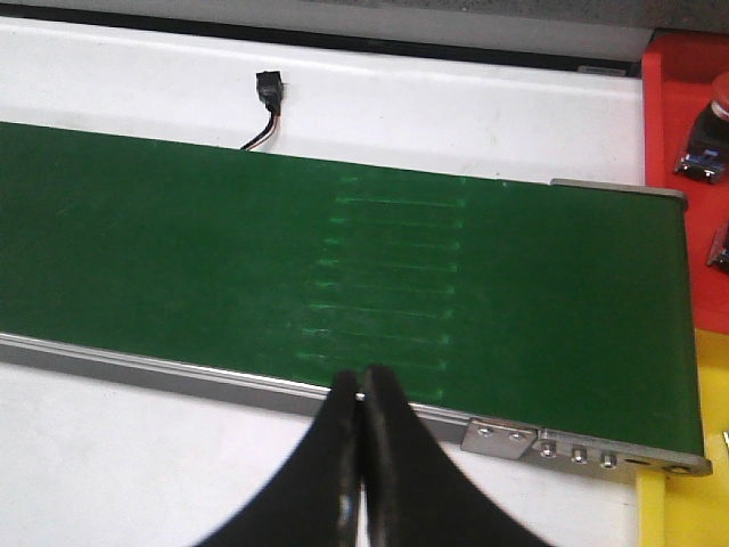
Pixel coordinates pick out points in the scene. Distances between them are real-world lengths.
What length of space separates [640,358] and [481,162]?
8.04 inches

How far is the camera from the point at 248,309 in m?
0.318

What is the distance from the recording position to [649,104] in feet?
1.383

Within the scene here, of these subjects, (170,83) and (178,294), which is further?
(170,83)

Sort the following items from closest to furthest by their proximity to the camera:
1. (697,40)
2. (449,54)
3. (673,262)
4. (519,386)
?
(519,386)
(673,262)
(697,40)
(449,54)

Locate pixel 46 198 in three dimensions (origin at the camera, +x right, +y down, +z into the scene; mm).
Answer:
(-204, -40, 366)

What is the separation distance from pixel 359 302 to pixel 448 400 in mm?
72

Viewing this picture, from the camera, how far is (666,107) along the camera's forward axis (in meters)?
0.452

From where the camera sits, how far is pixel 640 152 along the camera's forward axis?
0.436 metres

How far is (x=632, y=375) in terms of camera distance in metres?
0.285

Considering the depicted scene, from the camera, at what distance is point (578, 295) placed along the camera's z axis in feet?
1.010

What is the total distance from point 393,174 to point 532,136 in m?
0.157

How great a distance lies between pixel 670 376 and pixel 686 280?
0.058 m

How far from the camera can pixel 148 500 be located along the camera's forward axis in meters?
0.340

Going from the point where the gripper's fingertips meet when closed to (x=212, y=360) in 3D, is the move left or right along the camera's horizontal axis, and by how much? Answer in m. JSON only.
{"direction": "left", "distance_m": 0.084}

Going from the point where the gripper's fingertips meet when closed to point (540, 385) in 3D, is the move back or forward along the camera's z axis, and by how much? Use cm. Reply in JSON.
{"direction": "forward", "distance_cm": 17.0}

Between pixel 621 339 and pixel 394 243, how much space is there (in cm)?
13.2

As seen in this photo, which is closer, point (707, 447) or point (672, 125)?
point (707, 447)

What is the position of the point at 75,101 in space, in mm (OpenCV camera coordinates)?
(-255, -142, 506)

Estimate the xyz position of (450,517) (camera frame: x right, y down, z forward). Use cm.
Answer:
(1.0, 3.0, 6.5)

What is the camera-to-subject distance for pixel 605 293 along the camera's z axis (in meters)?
0.308

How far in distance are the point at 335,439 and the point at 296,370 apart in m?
0.219

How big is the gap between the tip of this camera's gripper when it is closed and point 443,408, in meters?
0.178

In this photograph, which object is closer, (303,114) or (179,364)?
(179,364)

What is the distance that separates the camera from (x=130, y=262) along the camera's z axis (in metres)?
0.338

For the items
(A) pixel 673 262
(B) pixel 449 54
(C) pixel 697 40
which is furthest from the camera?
(B) pixel 449 54

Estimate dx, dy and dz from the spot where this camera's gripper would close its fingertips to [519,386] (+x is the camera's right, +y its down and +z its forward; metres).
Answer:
(0.078, 0.032, 0.170)
